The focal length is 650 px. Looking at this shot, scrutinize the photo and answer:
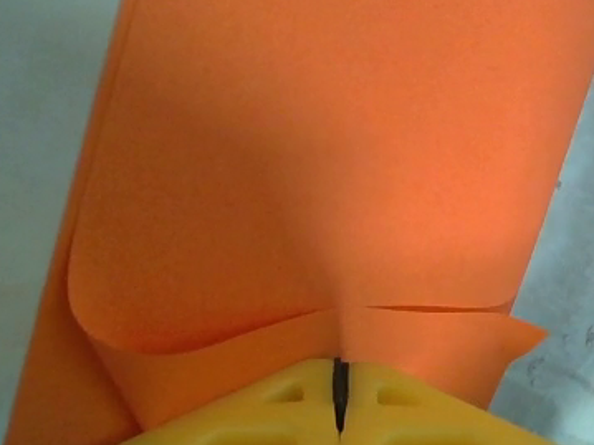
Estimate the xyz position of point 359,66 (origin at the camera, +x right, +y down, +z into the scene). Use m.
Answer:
(0.008, -0.020, 0.080)

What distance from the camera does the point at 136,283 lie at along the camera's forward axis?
0.068 m

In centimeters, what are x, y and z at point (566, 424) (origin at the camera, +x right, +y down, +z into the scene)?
(8.2, 6.1, 19.9)

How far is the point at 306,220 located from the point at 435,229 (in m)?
0.030

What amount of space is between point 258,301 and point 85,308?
23 millimetres

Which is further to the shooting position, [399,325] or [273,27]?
[399,325]

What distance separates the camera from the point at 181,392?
77mm

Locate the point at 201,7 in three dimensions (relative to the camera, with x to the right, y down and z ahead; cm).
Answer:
(-0.9, -2.1, 6.2)

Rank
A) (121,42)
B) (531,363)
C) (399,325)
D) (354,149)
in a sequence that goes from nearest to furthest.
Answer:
(121,42)
(354,149)
(399,325)
(531,363)

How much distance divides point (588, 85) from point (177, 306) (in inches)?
3.92

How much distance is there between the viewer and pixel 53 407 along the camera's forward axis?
6.7 centimetres

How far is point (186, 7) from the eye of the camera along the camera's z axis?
0.061 meters

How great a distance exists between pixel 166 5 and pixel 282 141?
2.2cm

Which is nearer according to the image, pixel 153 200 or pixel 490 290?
pixel 153 200

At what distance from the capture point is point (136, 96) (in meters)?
0.061

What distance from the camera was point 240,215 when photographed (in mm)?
75

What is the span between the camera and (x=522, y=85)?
0.110m

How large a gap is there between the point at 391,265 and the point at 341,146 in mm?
25

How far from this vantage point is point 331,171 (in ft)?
0.273

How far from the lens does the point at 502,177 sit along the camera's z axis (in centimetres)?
11.5

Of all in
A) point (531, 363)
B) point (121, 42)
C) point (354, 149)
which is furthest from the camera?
point (531, 363)

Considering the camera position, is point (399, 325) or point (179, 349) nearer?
point (179, 349)
